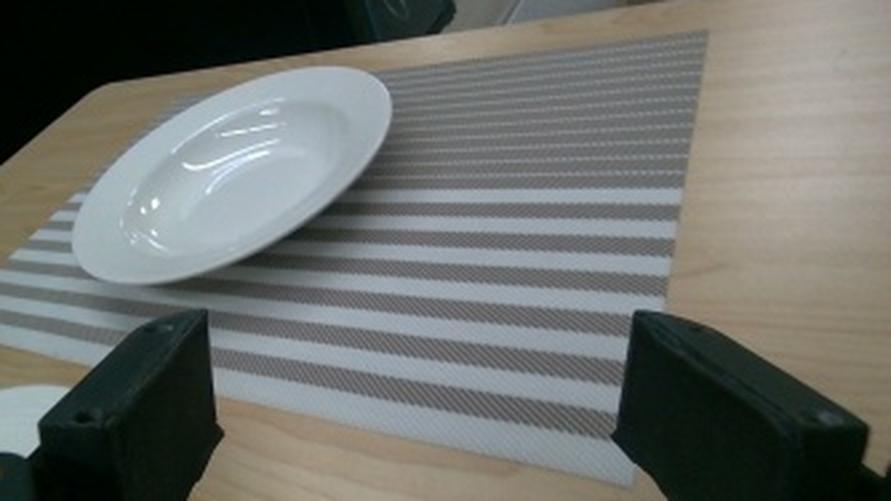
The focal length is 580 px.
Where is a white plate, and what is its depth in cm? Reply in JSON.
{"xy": [252, 161], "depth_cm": 40.5}
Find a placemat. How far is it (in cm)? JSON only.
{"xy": [422, 323], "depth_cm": 26.0}
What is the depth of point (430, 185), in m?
0.329
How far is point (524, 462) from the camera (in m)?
0.202
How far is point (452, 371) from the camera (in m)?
0.237
